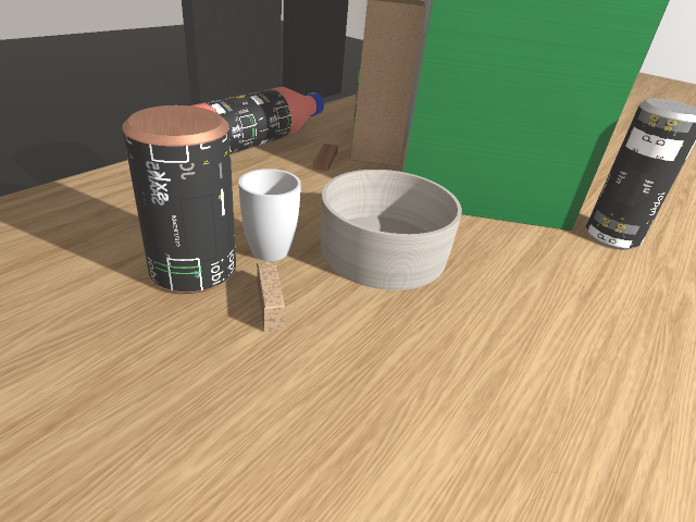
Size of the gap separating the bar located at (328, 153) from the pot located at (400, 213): 11.2 centimeters
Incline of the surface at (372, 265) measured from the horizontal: 87°
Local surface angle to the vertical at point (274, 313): 1°
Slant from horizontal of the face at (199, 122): 0°
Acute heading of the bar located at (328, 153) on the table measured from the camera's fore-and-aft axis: 6°
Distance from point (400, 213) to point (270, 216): 14.9 centimeters
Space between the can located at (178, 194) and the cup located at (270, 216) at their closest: 0.9 centimeters
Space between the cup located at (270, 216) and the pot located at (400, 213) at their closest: 1.8 centimeters
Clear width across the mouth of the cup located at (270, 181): 4.4 centimeters
